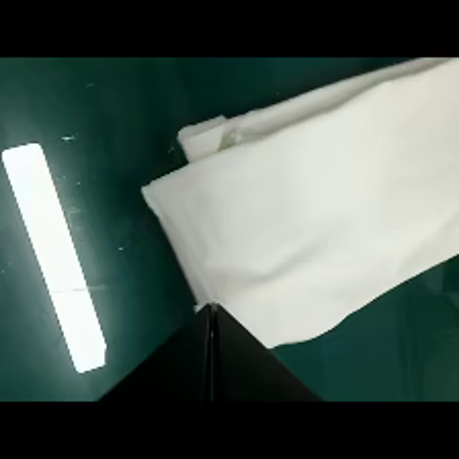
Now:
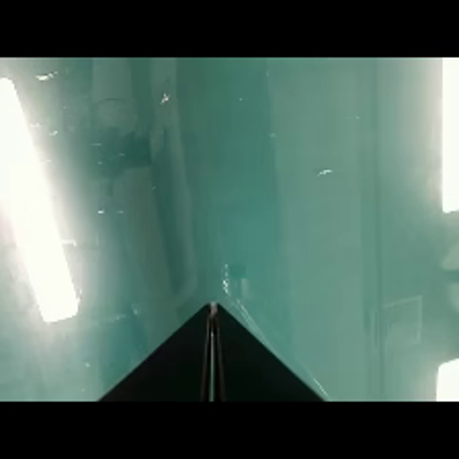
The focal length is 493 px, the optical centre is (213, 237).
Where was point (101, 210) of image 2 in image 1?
[122, 246]
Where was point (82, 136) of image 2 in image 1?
[103, 183]
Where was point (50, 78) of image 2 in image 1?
[73, 137]
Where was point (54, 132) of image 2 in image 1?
[78, 181]
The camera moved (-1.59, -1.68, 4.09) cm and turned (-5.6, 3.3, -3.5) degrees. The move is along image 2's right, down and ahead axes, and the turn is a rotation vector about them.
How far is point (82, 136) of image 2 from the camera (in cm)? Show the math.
Match in image 1: (103, 183)
Lens distortion: small
Corrected for the turn = (103, 183) rotated by (5.6, -3.3, 3.5) degrees = (76, 125)
Parallax in y = 125 - 136 = -11 px
Pixels from centre = 125 - 237 = -112 px
Depth = (focal length * move down - pixels from centre * move ahead) / parallax = (493 * (-1.68) - (-112) * 4.09) / (-11) = (-828.24 - (-458.08)) / (-11) = -370.16 / (-11) = 33.7 cm
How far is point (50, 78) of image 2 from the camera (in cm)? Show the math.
Match in image 1: (73, 137)
Lens distortion: small
Corrected for the turn = (73, 137) rotated by (5.6, -3.3, 3.5) degrees = (46, 74)
Parallax in x = 46 - 50 = -4 px, too small to triangulate
Estimated depth: about 32.4 cm
